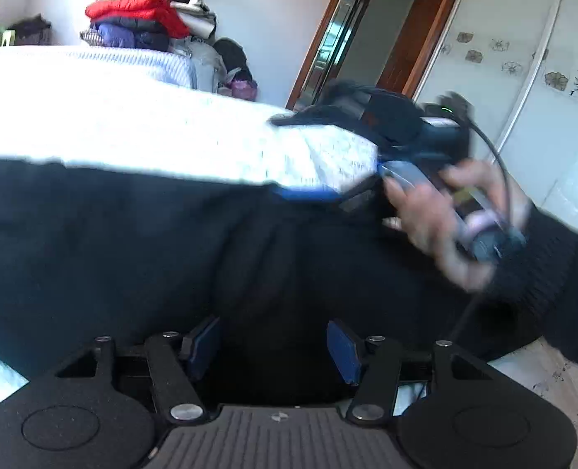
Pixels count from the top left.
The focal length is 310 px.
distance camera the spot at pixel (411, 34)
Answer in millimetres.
That's 2068 mm.
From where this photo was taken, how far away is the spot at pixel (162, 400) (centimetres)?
About 6.0 cm.
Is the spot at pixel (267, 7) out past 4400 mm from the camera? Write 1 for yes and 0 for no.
0
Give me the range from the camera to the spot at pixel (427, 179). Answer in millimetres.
Roughly 203 mm from the viewpoint.
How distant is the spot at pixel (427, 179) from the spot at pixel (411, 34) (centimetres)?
Straight line: 267.8 cm.
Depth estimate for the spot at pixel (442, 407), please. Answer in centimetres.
5.6 cm.
